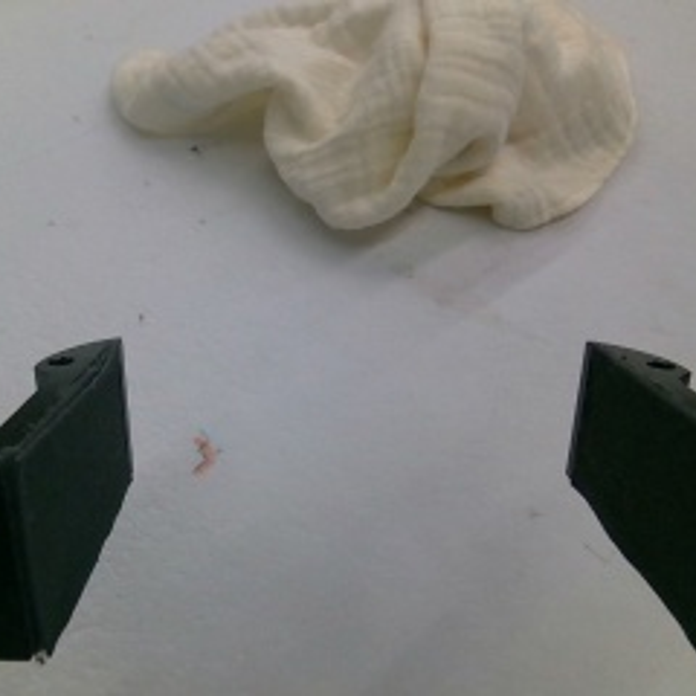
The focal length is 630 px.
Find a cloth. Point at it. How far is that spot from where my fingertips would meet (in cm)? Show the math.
Where the fingertips would meet: at (344, 389), depth ≈ 11.4 cm
Cloth: at (401, 111), depth ≈ 21.4 cm
Ahead = object depth - fingertip depth = 21.4 - 11.4 = 10.0 cm
Right of the fingertips ≈ 2.8 cm
Down from the fingertips ≈ -8.8 cm
Straight-line distance = √(ahead² + right² + down²) = √(10.0² + 2.8² + (-8.8)²) = 13.6 cm
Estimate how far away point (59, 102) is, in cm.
27.6
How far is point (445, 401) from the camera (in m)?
0.183
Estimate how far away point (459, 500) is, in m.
0.165
